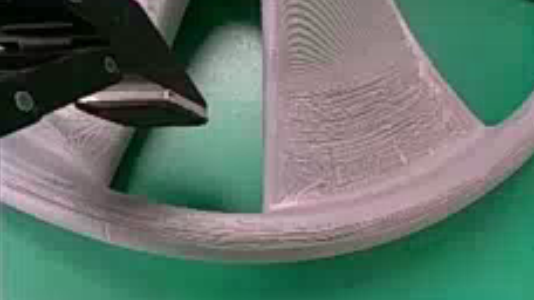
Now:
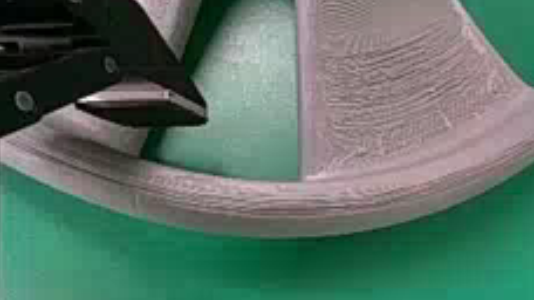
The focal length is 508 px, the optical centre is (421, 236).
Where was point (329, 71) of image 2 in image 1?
[292, 108]
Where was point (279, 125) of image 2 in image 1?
[246, 155]
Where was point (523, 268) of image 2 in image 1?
[473, 292]
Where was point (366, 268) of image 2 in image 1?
[325, 290]
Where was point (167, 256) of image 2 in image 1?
[136, 277]
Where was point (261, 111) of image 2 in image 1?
[229, 141]
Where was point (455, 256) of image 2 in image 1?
[409, 280]
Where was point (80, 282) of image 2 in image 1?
out of view
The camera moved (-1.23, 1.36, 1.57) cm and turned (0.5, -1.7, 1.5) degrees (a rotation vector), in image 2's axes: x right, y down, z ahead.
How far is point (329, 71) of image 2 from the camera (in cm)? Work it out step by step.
In image 1: (292, 108)
Lens distortion: small
Without the rotation = (292, 108) rotated by (-0.5, 1.7, -1.5) degrees = (305, 117)
Shift in y = 117 - 71 = 46 px
Pixels from centre = 117 - 236 = -119 px
Depth = (focal length * move down - pixels from centre * move ahead) / shift = (508 * 1.36 - (-119) * 1.57) / 46 = (690.88 - (-186.83)) / 46 = 877.71 / 46 = 19.1 cm
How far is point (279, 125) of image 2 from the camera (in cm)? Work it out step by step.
In image 1: (246, 155)
Lens distortion: small
Without the rotation = (246, 155) rotated by (-0.5, 1.7, -1.5) degrees = (261, 165)
Shift in y = 165 - 125 = 40 px
Pixels from centre = 165 - 236 = -71 px
Depth = (focal length * move down - pixels from centre * move ahead) / shift = (508 * 1.36 - (-71) * 1.57) / 40 = (690.88 - (-111.47)) / 40 = 802.35 / 40 = 20.1 cm
